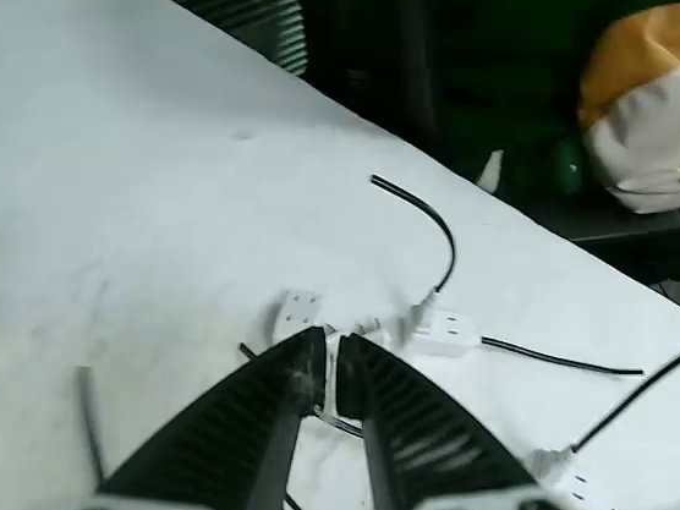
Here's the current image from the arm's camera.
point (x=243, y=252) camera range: 43.7 centimeters
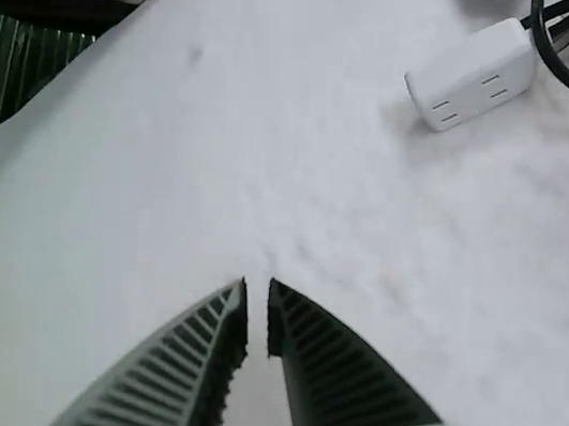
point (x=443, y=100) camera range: 18.8 centimeters
